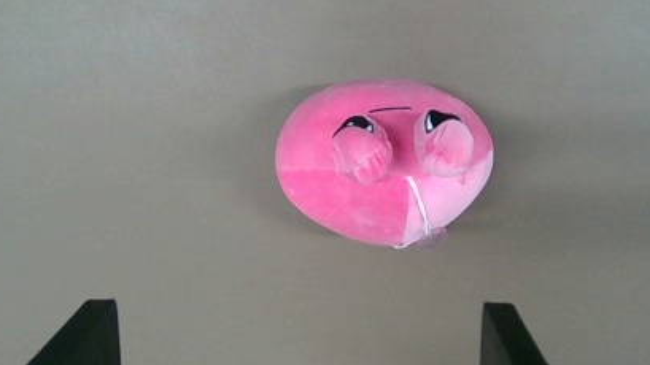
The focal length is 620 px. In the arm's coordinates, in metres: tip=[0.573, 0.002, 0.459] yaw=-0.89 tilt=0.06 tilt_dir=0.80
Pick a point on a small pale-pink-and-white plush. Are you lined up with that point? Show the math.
Small pale-pink-and-white plush: pixel (385, 159)
Going straight down, the gripper lands at: (330, 174)
Error right in the image ~ 0.041 m
Error up in the image ~ 0.017 m
Image right, in the arm's axes = (cos(yaw), sin(yaw)) = (cos(-0.89), sin(-0.89)) = (0.629, -0.777)
Image up, in the arm's axes = (-sin(yaw), cos(yaw)) = (0.777, 0.629)
Move = error right * image right + error up * image up = 0.041 * (0.629, -0.777) + 0.017 * (0.777, 0.629) = (0.039, -0.021) m
Target = tip + move = (0.573, 0.002) + (0.039, -0.021) = (0.612, -0.019) m
Length of the move = sqrt(0.039**2 + (-0.021)**2) = 0.044 m
Lined up (within 0.02 m)? 0.044 >= 0.02, so no
